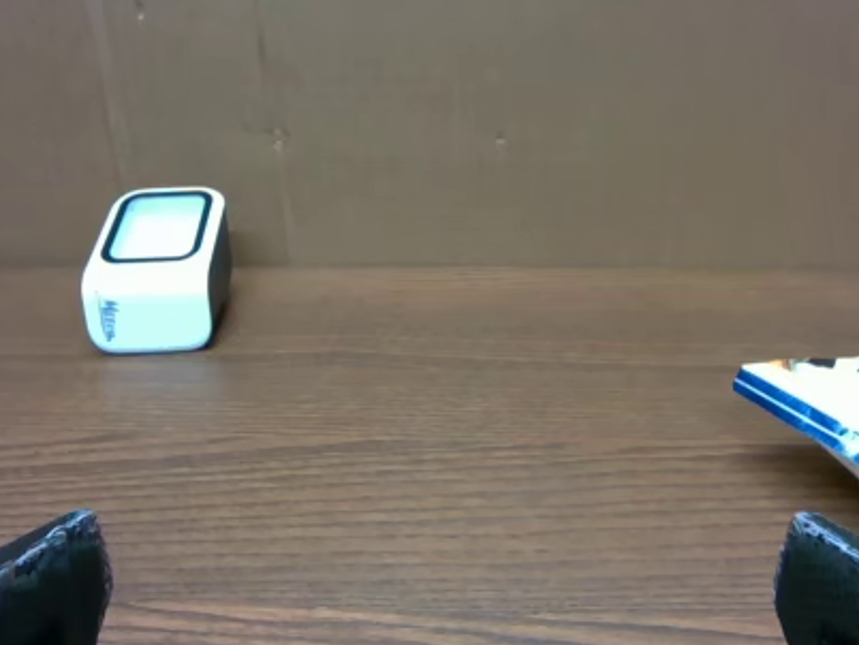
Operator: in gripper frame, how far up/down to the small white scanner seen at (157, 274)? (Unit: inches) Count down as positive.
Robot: 4.7
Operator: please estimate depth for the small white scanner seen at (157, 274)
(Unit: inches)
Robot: 19.4
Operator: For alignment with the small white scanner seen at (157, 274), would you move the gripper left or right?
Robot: left
